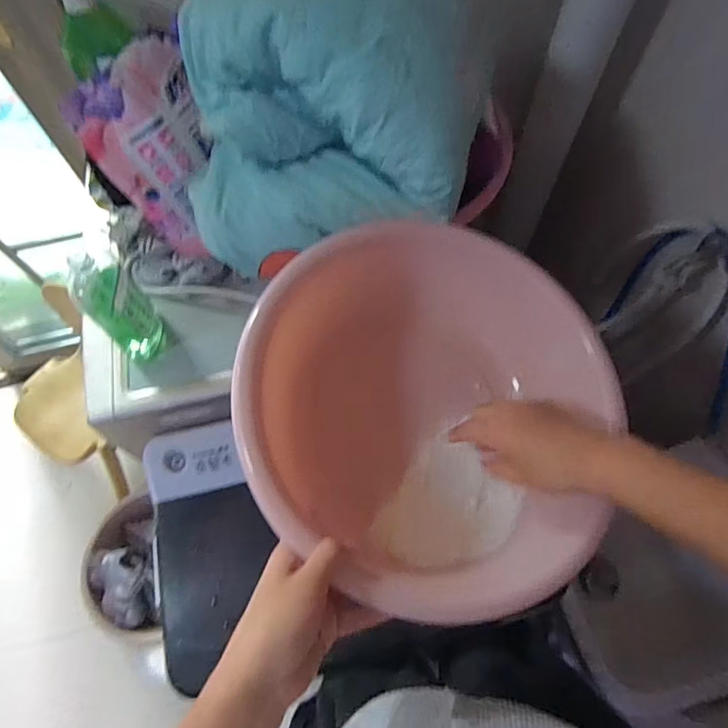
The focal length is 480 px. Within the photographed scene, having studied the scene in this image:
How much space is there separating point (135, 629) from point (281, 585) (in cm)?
113.5

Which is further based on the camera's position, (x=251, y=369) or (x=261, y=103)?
(x=261, y=103)

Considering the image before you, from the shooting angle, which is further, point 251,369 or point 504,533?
point 504,533

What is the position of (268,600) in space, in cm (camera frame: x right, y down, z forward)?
(-6.2, 15.4, 31.3)

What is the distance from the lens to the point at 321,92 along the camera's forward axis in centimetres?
47.8

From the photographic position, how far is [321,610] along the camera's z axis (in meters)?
0.31

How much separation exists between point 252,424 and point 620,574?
1.09 meters

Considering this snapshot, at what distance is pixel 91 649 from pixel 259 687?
1.41m

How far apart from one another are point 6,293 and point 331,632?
5.789 feet

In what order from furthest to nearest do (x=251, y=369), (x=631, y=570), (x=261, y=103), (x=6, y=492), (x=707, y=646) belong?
(x=6, y=492)
(x=631, y=570)
(x=707, y=646)
(x=261, y=103)
(x=251, y=369)

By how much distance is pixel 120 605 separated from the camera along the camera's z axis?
1175mm

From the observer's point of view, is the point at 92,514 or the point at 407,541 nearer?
the point at 407,541

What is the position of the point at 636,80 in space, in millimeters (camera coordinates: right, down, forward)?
(537, -560, 945)

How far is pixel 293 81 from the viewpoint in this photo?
1.582ft

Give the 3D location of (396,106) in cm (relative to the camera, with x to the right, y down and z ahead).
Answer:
(3.2, -24.9, 46.4)

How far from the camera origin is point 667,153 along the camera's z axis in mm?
963

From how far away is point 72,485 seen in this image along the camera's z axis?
1480mm

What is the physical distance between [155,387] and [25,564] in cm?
114.7

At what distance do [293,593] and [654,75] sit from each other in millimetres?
1105

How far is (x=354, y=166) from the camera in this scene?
1.785 ft

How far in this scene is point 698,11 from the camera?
81.1cm

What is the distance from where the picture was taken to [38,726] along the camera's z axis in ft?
4.11

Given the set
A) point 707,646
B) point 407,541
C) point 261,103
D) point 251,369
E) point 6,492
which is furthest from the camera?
point 6,492
